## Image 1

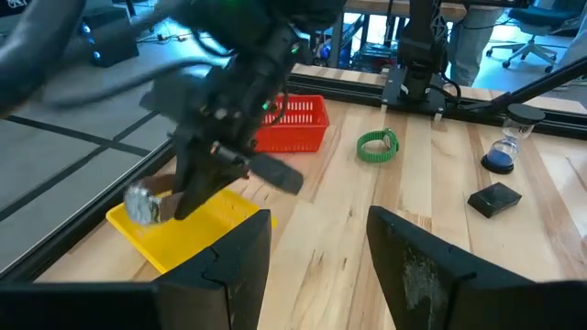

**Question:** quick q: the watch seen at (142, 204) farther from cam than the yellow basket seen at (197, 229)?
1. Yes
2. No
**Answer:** 2

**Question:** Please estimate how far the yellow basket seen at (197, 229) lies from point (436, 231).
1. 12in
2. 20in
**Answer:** 1

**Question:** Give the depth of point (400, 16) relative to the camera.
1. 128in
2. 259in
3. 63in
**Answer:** 3

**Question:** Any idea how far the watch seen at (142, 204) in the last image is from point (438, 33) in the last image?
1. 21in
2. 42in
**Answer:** 1

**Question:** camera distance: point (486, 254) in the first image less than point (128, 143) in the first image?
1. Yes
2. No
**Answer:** 1

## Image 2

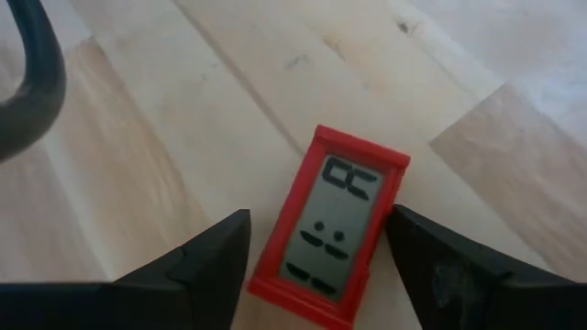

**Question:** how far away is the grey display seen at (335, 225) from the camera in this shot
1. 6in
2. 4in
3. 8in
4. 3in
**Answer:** 2

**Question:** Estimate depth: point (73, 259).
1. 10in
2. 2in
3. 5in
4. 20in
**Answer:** 3

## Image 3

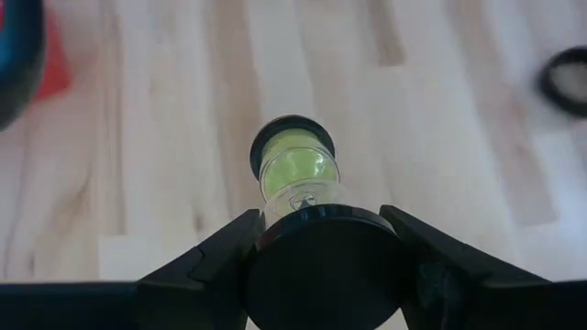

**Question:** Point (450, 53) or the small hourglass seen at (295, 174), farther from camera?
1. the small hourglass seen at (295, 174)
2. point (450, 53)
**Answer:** 2

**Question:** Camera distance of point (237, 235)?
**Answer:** 3in

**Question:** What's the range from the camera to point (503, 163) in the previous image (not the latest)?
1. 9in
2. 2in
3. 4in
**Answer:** 3

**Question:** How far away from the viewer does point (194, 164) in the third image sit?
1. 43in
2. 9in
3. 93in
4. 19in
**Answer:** 2

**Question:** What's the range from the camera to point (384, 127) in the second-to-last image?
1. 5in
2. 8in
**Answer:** 1

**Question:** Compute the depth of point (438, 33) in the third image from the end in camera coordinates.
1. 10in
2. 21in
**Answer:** 2

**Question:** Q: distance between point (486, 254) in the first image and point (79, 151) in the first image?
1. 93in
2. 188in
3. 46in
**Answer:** 1

